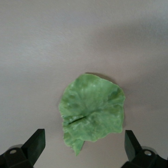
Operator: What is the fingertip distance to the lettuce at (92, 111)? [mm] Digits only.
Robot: 51
